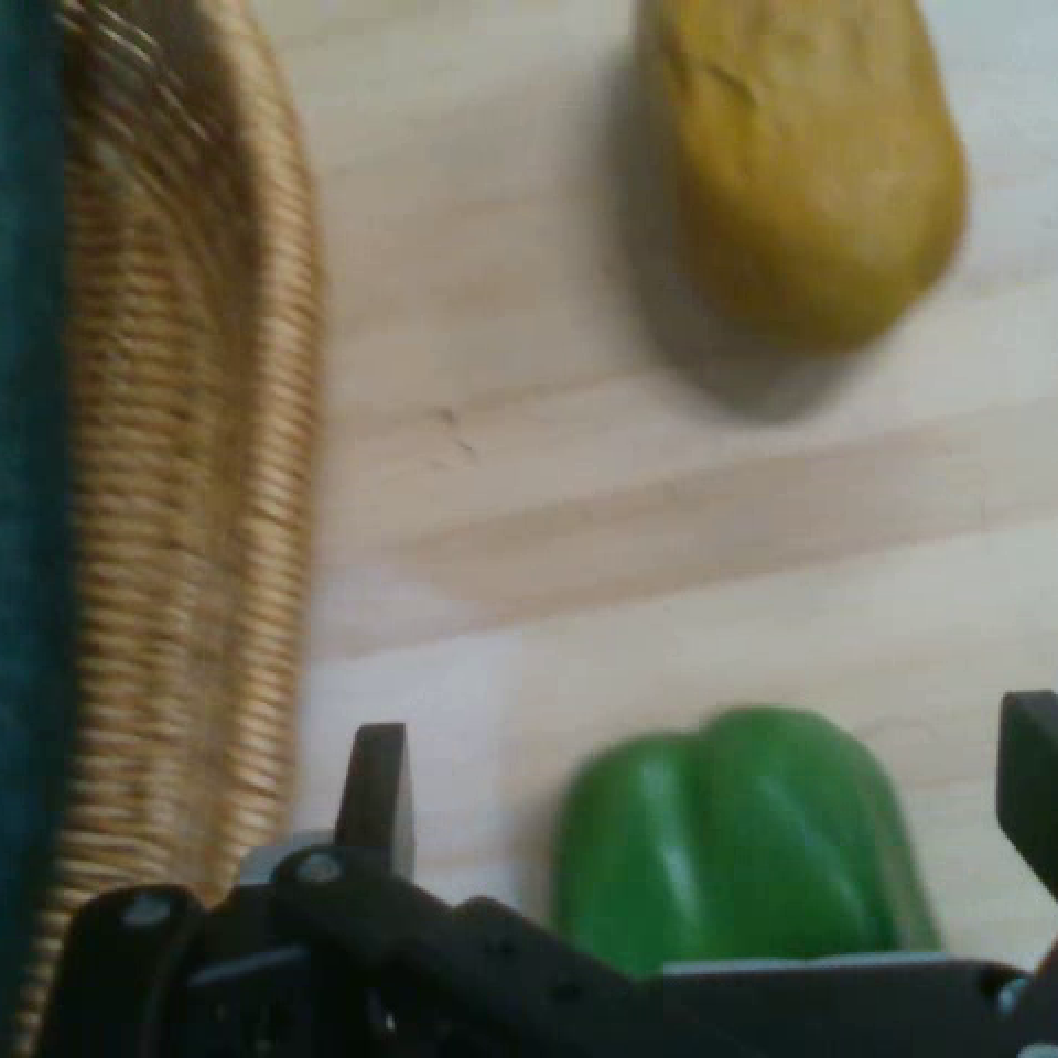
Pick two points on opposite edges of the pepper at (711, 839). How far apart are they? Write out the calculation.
Physical size ≈ 6.7 cm
Endpoints: (553, 853), (904, 824)
Size in pixels = √((904 − 553)² + (853 − 824)²) = 352 px
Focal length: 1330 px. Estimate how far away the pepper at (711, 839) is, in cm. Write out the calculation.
Depth = focal length × physical size / size in pixels = 1330 × 6.7 / 352 = 25.3 cm
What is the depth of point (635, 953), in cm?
24.6
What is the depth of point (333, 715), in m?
0.297
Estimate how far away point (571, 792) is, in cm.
27.6
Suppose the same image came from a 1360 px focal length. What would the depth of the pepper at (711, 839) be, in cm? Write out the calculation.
Depth = focal length × physical size / size in pixels = 1360 × 6.7 / 352 = 25.9 cm
